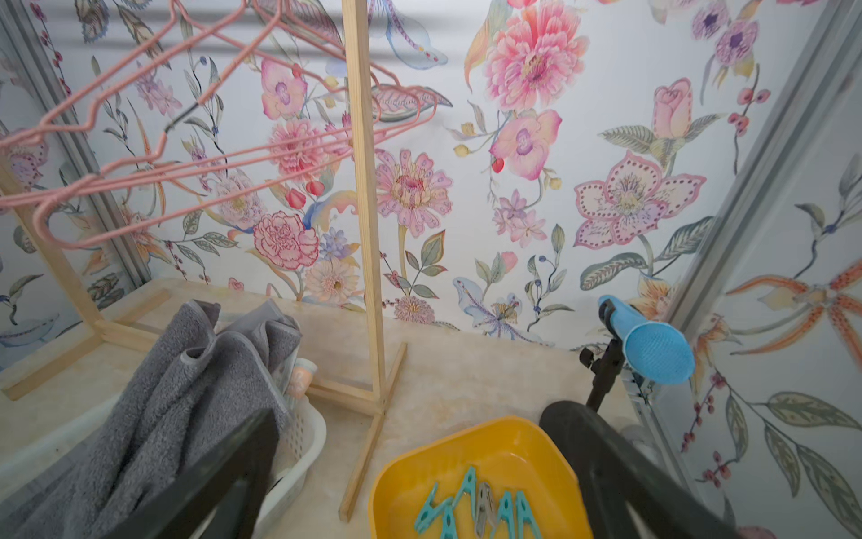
the yellow tray at (510,450) distance to camera ... 44 cm
side shift to align with the grey towel at (202,380) ... 26 cm to the left
pre-approach end effector alignment for the yellow tray at (510,450) ... 13 cm to the right and 34 cm down
gripper approach offset of the grey towel at (202,380) ... 20 cm
